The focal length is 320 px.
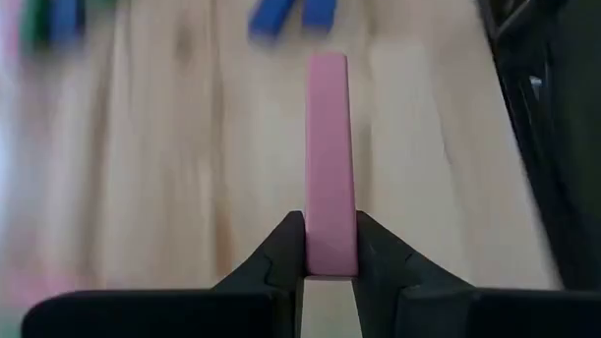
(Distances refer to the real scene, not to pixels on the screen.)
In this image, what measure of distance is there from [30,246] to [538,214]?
1.220 feet

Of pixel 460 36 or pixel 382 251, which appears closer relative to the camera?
pixel 382 251

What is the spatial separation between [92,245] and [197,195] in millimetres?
86

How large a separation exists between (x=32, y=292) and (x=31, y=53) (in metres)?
0.204

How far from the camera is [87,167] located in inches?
9.86

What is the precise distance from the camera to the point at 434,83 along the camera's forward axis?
0.251 m

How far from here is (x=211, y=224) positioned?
0.762 feet

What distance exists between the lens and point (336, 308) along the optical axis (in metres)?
0.212

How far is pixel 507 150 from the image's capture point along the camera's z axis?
0.234 m

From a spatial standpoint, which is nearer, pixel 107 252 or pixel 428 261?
pixel 428 261

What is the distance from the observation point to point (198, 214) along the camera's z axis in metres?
0.235

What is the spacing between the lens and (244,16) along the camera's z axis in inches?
10.98

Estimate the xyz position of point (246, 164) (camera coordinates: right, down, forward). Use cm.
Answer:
(-4.1, -0.3, 24.3)

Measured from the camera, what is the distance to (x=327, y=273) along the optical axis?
0.085 m

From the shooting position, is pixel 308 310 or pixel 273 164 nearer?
pixel 308 310

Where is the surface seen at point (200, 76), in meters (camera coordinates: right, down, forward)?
(-0.084, -0.078, 0.266)

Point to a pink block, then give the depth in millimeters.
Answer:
(330, 165), 103 millimeters
